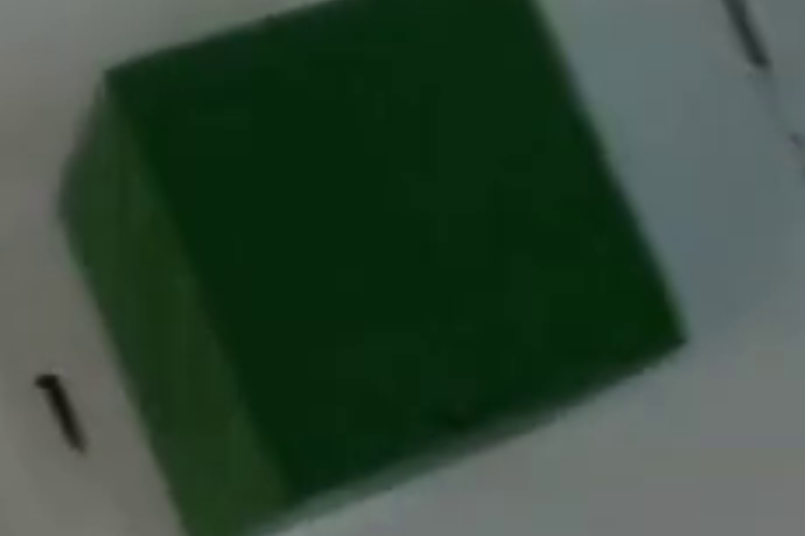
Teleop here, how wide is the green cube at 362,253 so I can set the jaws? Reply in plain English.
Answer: Roughly 6.3 centimeters.
